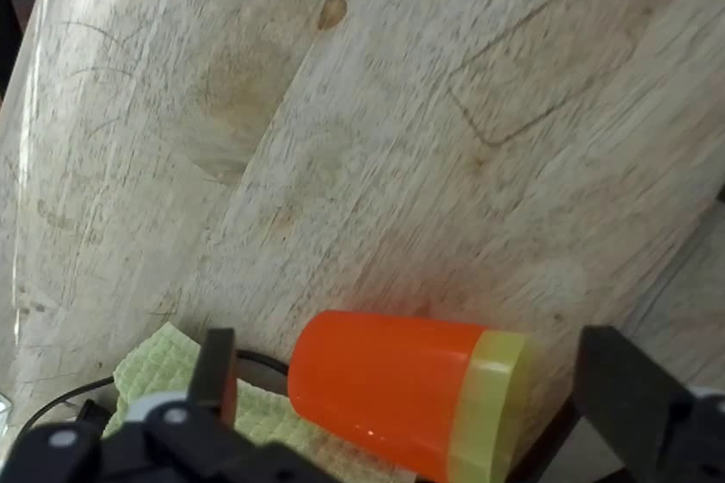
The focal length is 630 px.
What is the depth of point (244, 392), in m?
0.358
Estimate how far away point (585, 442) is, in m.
0.303
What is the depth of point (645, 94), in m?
0.266
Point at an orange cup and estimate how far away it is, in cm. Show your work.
Location: (407, 383)
Edges: (396, 464), (416, 318)
Apparent size = sqrt((416 - 396)^2 + (464 - 318)^2) = 147 px
Actual size ≈ 6.5 cm
Depth = focal length * actual size / apparent size = 630 * 6.5 / 147 = 27.9 cm
